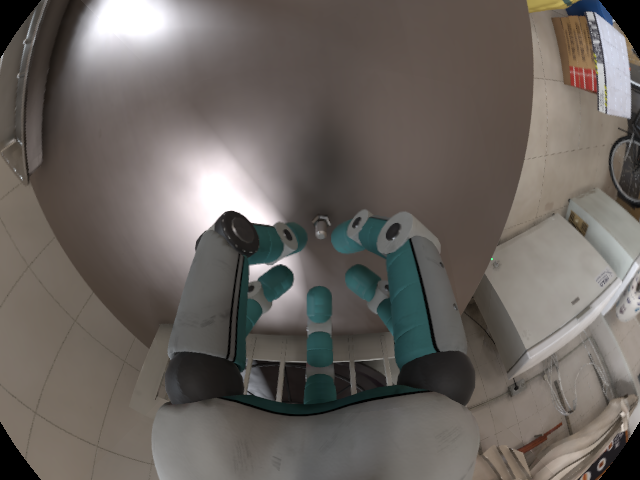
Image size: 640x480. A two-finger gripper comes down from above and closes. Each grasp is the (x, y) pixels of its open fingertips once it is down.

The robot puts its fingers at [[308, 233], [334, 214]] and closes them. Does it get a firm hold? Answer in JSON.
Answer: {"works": true}

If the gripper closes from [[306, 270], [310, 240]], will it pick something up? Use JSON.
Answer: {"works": false, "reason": "misses"}

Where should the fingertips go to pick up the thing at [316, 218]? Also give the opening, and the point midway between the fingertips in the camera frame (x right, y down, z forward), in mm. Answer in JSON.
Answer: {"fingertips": [[302, 222], [338, 221]], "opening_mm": 28, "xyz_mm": [0, -14, 172]}

